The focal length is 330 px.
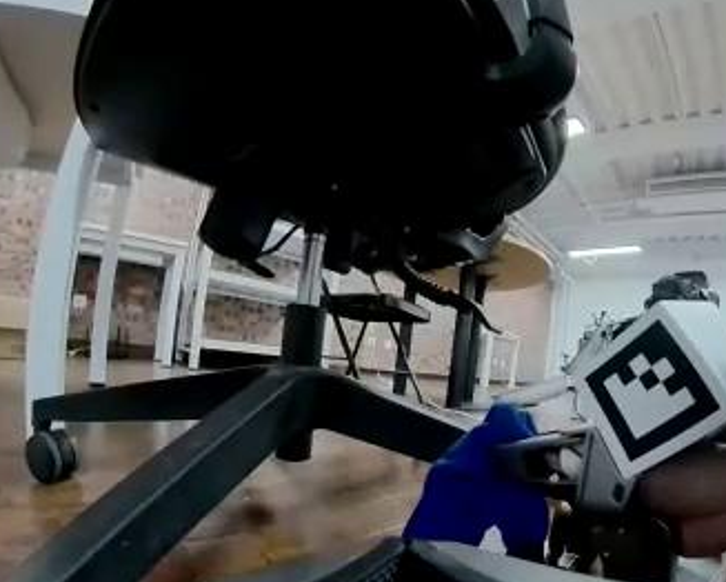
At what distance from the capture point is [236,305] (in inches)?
107.75

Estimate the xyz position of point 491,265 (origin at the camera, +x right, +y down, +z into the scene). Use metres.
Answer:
(0.634, -0.143, 1.613)

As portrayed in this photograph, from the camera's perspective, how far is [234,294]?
2635mm

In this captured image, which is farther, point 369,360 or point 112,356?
point 369,360

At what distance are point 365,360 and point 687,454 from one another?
3389 millimetres

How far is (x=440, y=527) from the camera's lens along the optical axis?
0.751 feet

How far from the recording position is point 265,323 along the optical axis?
9.379 feet

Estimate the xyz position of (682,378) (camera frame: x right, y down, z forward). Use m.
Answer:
(0.140, 0.031, 0.106)

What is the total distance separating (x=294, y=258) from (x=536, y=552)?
301.5cm

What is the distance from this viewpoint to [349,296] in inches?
47.01

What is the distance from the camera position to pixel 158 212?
2.437 m

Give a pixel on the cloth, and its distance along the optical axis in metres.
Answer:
(469, 483), 0.237 metres

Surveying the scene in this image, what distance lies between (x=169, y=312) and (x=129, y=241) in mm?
491

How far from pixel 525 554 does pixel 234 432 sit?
0.249 metres

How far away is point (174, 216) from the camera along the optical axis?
2503 mm

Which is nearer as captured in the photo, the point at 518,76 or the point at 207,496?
the point at 207,496

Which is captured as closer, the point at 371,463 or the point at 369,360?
the point at 371,463

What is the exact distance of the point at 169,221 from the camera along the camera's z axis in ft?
8.137
